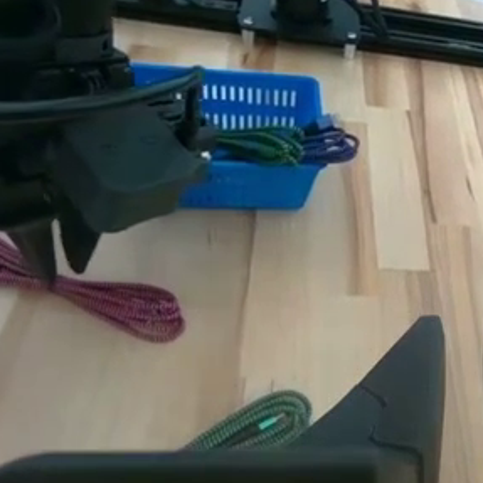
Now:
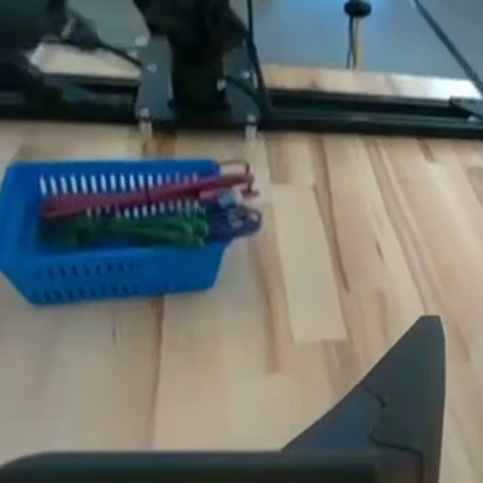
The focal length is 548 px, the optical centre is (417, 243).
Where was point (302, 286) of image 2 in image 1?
[389, 213]
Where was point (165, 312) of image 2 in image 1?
[257, 224]
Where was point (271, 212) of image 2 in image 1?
[365, 135]
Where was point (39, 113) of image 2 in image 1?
[149, 13]
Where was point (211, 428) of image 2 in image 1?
[294, 339]
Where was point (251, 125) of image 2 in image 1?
[351, 43]
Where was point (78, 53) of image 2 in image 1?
out of view
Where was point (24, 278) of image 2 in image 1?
hidden
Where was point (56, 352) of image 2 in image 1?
[157, 248]
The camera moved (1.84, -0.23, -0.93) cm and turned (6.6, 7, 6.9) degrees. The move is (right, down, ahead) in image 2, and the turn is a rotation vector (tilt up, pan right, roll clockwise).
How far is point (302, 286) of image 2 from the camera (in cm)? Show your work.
In image 1: (389, 213)
Lens distortion: small
Corrected for the turn = (389, 213) rotated by (-6.6, -7, -6.9) degrees = (322, 284)
Parallax in x = 322 - 302 = 20 px
Pixels from centre = 322 - 417 = -95 px
Depth = (focal length × move right - pixels from centre × move ahead) / parallax = (548 × 1.84 - (-95) × (-0.93)) / 20 = (1008.32 - 88.35) / 20 = 919.97 / 20 = 46.0 cm
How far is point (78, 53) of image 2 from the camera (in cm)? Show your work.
In image 1: out of view, so can't triangulate
Depth by eye ≈ 66.6 cm
